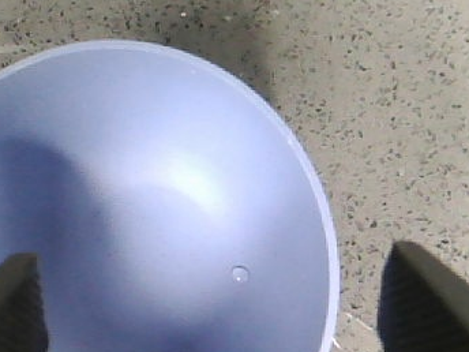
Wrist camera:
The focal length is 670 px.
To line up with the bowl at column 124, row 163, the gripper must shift left.
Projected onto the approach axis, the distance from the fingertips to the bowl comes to 154 millimeters.
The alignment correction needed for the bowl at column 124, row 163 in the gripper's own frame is 37 millimeters left and 45 millimeters down.
